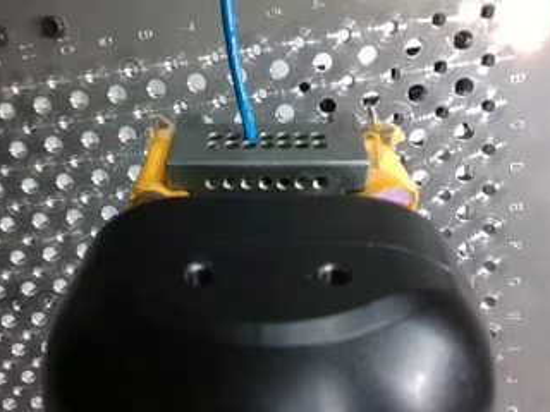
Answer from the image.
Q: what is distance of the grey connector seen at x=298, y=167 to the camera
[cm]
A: Somewhere near 12.0 cm.
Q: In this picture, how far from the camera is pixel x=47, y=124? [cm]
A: About 25.9 cm from the camera.
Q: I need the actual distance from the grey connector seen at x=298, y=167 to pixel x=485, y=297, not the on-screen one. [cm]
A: About 19.4 cm, straight-line.
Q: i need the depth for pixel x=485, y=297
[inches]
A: I'd estimate 10.8 in.
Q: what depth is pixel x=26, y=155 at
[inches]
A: The depth is 10.4 in.
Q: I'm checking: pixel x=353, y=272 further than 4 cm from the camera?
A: Yes.
